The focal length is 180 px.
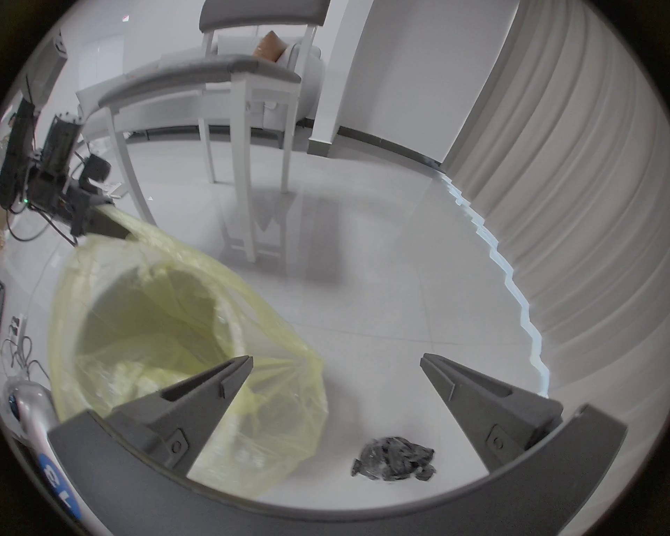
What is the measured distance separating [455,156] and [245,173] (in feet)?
6.298

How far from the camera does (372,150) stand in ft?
4.600

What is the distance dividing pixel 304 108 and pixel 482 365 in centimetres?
182.5

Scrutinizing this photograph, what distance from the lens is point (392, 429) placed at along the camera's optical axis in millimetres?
302

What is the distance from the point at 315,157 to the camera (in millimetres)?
1007

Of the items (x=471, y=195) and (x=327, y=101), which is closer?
(x=327, y=101)

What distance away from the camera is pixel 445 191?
1.285 meters

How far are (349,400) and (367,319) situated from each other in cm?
19.8

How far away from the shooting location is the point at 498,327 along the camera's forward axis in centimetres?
54.7

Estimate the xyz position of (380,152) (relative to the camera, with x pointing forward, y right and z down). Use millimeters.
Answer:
(1417, 406, -1031)

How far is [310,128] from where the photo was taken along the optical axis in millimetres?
1441

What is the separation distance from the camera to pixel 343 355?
38.5 cm

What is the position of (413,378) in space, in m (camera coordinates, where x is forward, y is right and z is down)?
(0.381, 0.192, 0.268)

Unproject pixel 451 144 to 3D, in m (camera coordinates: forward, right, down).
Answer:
(1.391, 1.164, -1.234)

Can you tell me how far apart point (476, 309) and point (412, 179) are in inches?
40.07

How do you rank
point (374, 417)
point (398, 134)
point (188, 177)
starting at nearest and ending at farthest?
point (374, 417) < point (188, 177) < point (398, 134)

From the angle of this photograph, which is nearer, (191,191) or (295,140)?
(191,191)

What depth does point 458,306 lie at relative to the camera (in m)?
0.556

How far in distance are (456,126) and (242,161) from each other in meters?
2.026

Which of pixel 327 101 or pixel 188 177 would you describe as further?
pixel 327 101

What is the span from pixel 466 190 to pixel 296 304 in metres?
1.553

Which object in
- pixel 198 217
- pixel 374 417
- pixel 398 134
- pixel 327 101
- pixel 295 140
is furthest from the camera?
pixel 398 134

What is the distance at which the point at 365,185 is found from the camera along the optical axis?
911mm
